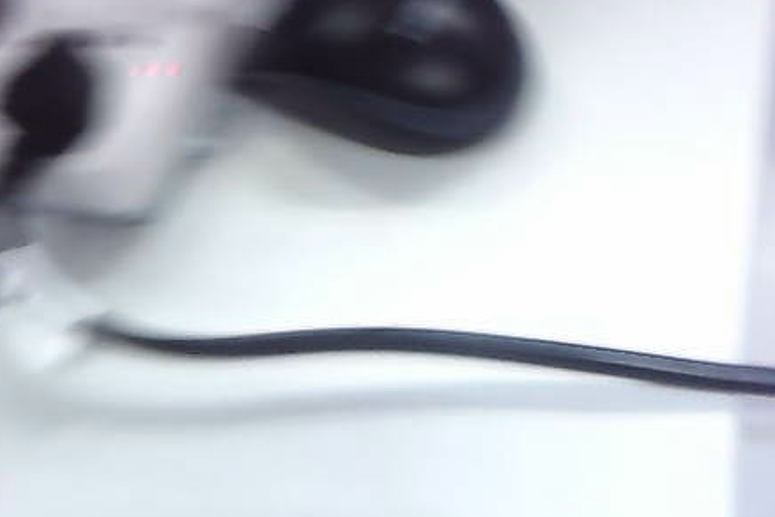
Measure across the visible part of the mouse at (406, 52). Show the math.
Real size ≈ 8.0 cm
Edge pixels: (290, 3), (518, 99)
Size in pixels = sqrt((518 - 290)^2 + (99 - 3)^2) = 247 px
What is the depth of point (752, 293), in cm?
22.2
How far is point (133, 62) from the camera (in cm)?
27.6
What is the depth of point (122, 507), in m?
0.22
